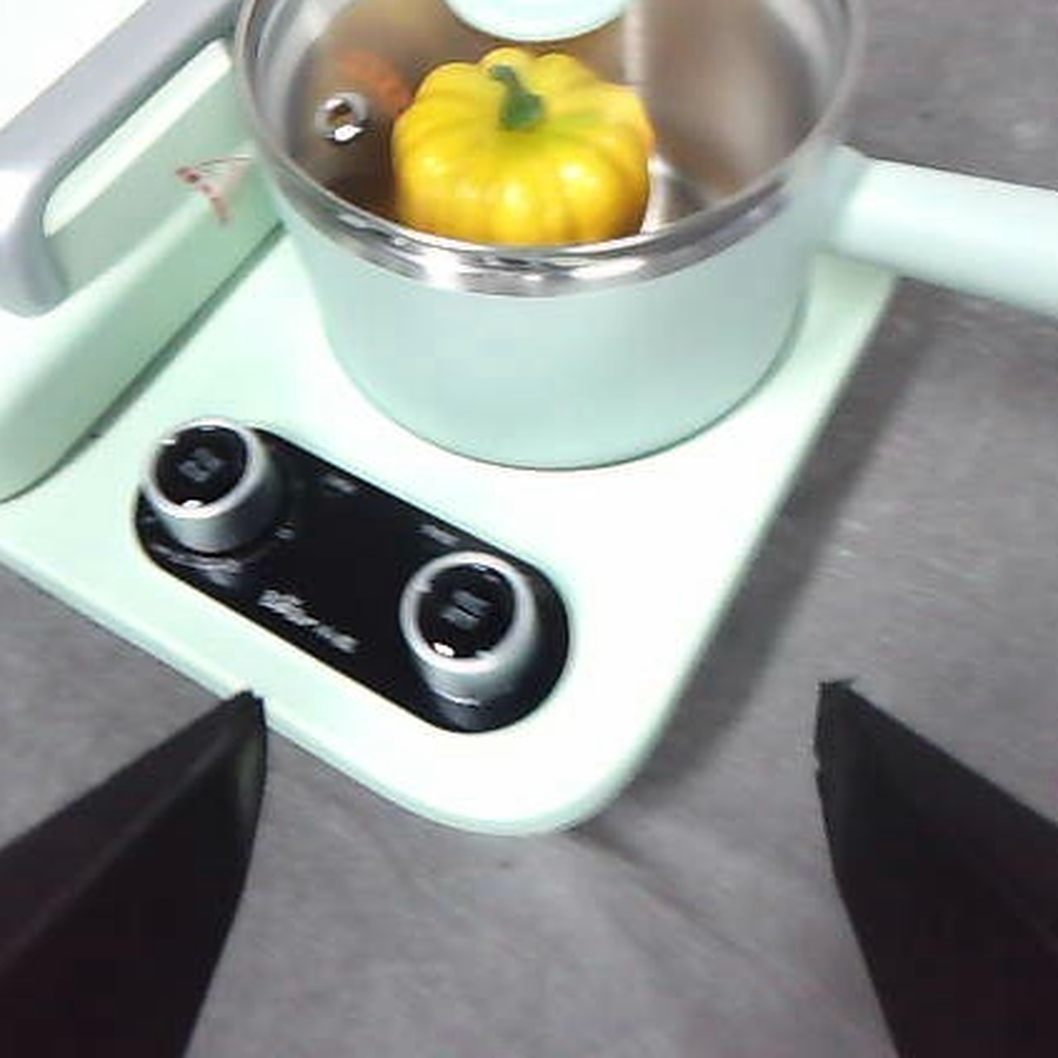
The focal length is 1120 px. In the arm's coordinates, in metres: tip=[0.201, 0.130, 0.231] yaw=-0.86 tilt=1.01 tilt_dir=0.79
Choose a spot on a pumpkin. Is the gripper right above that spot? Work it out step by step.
Pumpkin: pixel (523, 143)
Going straight down, the gripper lands at: (628, 1050)
Error right in the image ≈ -0.015 m
Error up in the image ≈ 0.212 m
Image right, in the arm's axes = (cos(yaw), sin(yaw)) = (cos(-0.86), sin(-0.86)) = (0.652, -0.758)
Image up, in the arm's axes = (-sin(yaw), cos(yaw)) = (0.758, 0.652)
Move = error right × image right + error up × image up = -0.015 × (0.652, -0.758) + 0.212 × (0.758, 0.652) = (0.151, 0.150) m
Target = tip + move = (0.201, 0.130) + (0.151, 0.150) = (0.352, 0.280) m
Distance to move = √(0.151² + 0.150²) = 0.213 m
Lined up (within 0.02 m)? 0.213 ≥ 0.02, so no
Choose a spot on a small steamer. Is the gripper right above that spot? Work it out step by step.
Small steamer: pixel (566, 343)
Going straight down, the gripper lands at: (628, 1050)
Error right in the image ≈ -0.004 m
Error up in the image ≈ 0.134 m
Image right, in the arm's axes = (cos(yaw), sin(yaw)) = (cos(-0.86), sin(-0.86)) = (0.652, -0.758)
Image up, in the arm's axes = (-sin(yaw), cos(yaw)) = (0.758, 0.652)
Move = error right × image right + error up × image up = -0.004 × (0.652, -0.758) + 0.134 × (0.758, 0.652) = (0.099, 0.090) m
Target = tip + move = (0.201, 0.130) + (0.099, 0.090) = (0.300, 0.220) m
Distance to move = √(0.099² + 0.090²) = 0.134 m
Lined up (within 0.02 m)? 0.134 ≥ 0.02, so no
